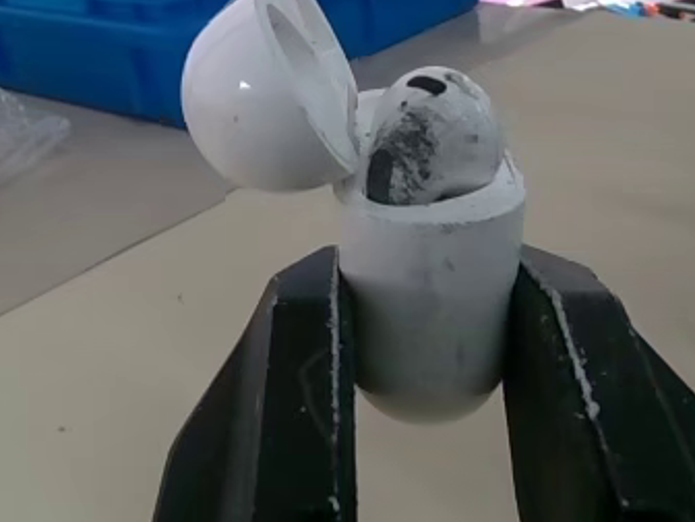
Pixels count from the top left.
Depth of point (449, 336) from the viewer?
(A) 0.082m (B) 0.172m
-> (A) 0.082m
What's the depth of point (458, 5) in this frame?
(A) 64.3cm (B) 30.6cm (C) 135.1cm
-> (A) 64.3cm
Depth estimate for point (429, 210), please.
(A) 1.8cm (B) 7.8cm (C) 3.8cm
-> (B) 7.8cm
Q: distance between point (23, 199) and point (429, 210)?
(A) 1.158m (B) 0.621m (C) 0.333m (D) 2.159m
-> (C) 0.333m
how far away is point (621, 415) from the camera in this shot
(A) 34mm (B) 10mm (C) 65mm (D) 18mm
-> (C) 65mm
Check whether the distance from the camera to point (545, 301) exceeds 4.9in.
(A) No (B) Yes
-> (A) No
